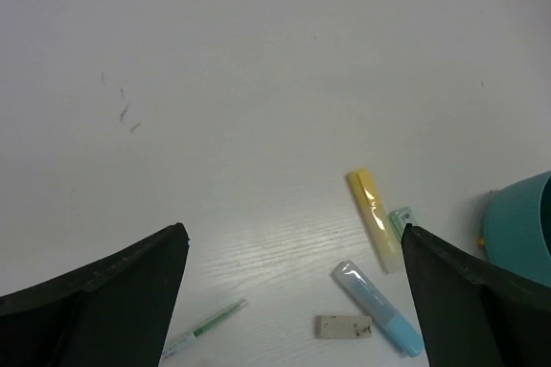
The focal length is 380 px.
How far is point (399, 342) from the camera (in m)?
0.377
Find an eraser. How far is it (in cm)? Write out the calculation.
Location: (343, 327)
Opposite edges: (314, 327), (371, 327)
Size in the image = 371 − 314 = 57 px
Real size ≈ 5.7 cm
Distance = focal length × real size ÷ size in the image = 380 × 5.7 ÷ 57 = 38.0 cm
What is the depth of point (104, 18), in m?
0.369
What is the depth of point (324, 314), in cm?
36.6
